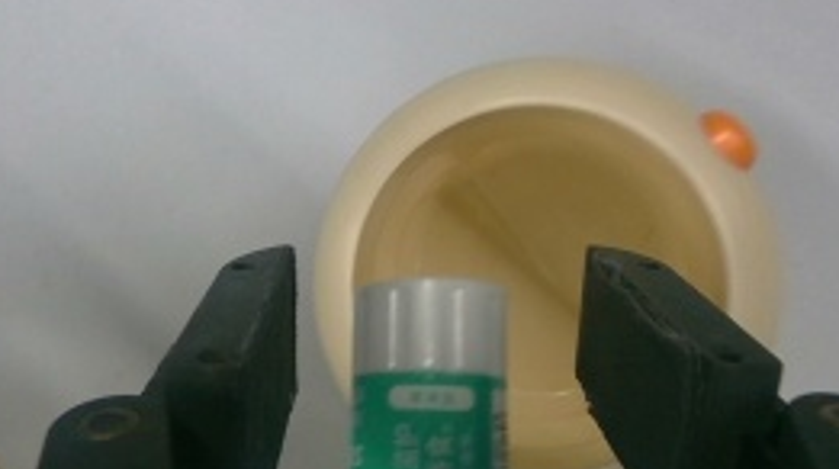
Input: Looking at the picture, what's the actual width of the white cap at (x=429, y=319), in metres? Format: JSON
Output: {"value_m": 0.011}
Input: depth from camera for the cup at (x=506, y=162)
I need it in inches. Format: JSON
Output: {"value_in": 9.5}
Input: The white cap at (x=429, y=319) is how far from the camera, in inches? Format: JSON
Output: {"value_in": 3.5}
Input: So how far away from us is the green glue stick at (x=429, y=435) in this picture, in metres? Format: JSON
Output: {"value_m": 0.086}
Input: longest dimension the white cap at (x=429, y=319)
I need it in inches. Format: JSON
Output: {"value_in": 0.8}
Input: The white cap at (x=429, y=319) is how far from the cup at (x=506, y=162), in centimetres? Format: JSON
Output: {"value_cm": 16.4}
